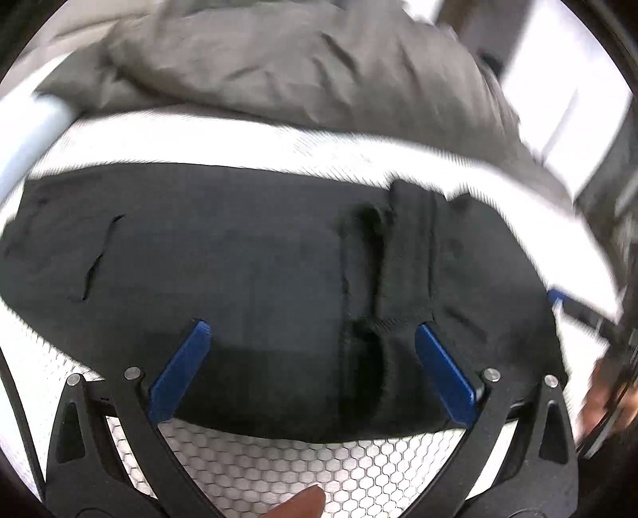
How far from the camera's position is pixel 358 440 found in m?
0.121

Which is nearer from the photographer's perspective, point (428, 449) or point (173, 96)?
point (428, 449)

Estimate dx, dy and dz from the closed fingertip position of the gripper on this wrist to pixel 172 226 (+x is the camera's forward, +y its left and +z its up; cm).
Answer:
(4.9, 11.8, 5.9)

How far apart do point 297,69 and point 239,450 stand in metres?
0.489

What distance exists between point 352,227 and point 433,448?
0.198 meters

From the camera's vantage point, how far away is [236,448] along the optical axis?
108 millimetres

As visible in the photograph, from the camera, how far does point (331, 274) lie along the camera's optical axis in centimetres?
18.3

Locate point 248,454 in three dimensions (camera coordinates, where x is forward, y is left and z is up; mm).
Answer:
(107, 39, -117)

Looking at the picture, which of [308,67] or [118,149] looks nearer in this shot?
[118,149]

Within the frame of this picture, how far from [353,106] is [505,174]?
1.553 ft

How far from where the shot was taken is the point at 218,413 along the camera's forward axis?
0.376 feet

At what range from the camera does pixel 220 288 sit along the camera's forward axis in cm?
15.9

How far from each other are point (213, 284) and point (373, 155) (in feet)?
1.037

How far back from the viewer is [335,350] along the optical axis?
0.149 meters

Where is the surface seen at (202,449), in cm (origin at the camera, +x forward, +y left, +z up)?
(10.1, 6.6, -11.4)

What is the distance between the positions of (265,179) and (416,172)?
25.7cm

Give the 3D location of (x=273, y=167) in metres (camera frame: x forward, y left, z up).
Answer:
(0.280, 0.049, 0.106)

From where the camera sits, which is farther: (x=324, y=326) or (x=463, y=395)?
(x=324, y=326)

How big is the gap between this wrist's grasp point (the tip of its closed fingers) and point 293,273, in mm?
54

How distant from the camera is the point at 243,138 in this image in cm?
30.6

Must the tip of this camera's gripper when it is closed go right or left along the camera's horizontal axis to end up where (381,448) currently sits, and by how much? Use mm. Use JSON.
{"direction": "right", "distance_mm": 45}

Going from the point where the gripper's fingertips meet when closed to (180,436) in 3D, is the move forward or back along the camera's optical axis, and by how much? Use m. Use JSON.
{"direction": "back", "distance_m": 0.028}

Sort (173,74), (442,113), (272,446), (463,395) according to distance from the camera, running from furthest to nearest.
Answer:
(442,113)
(173,74)
(272,446)
(463,395)

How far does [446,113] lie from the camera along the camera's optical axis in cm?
37.7

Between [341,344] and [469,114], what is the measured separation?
0.514 meters

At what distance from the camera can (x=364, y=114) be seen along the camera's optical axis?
1.268 feet

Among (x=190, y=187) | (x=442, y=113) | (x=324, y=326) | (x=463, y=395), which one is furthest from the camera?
(x=442, y=113)
